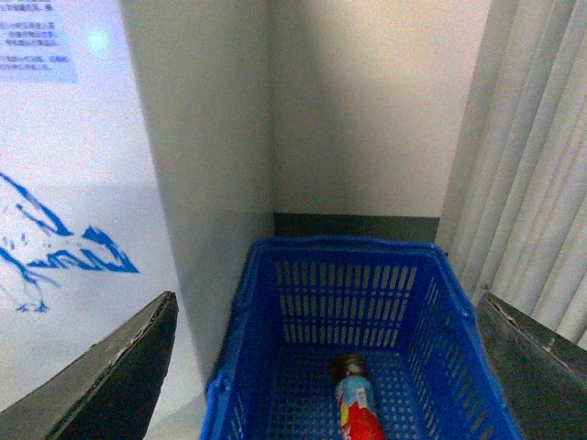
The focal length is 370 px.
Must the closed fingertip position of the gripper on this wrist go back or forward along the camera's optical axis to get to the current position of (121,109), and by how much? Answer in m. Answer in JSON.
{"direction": "forward", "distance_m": 0.129}

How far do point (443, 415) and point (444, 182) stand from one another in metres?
0.444

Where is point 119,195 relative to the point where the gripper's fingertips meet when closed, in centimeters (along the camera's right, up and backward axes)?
(-13.2, 4.3, -15.9)

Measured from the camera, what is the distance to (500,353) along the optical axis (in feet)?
0.294

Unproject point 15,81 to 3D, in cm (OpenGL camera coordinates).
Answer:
(-17.1, 8.8, -22.2)

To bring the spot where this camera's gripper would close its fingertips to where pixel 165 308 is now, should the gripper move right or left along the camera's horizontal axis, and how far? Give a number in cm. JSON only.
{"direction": "left", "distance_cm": 4.0}

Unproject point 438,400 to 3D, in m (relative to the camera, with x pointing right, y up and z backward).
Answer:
(0.230, -0.279, -0.574)

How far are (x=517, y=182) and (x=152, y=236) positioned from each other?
0.542 meters

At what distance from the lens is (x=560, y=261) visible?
475 mm

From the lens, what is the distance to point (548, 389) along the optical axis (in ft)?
0.247

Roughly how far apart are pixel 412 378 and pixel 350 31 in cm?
63.5

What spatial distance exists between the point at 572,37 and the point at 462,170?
0.313 m

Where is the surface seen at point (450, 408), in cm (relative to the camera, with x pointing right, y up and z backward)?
(23.2, -27.2, -53.4)

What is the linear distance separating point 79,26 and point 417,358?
682mm

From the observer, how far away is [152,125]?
24.2 cm

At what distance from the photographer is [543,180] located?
0.503 metres

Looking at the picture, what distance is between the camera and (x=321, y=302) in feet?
2.273

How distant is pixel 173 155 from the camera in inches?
10.89

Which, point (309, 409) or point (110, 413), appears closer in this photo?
point (110, 413)

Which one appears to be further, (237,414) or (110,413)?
(237,414)

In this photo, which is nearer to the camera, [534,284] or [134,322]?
[134,322]

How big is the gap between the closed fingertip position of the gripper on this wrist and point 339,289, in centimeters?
58.6

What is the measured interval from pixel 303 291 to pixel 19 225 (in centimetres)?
47.9

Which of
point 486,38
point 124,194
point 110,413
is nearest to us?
point 110,413

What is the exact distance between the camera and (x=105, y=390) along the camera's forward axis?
69 mm

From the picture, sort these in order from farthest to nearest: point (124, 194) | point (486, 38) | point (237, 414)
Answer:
point (486, 38) → point (237, 414) → point (124, 194)

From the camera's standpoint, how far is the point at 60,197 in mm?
261
